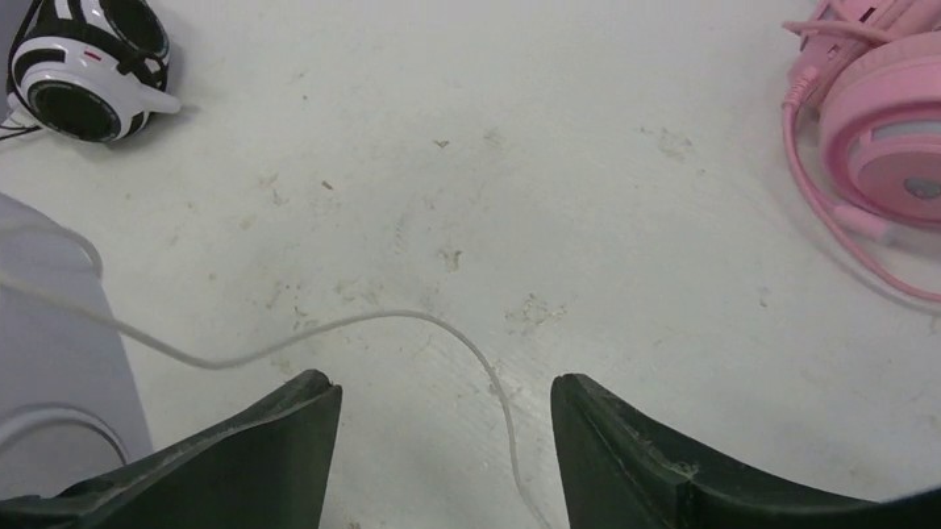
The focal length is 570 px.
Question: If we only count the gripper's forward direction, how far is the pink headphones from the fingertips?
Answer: approximately 15.4 centimeters

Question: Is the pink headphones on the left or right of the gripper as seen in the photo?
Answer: right

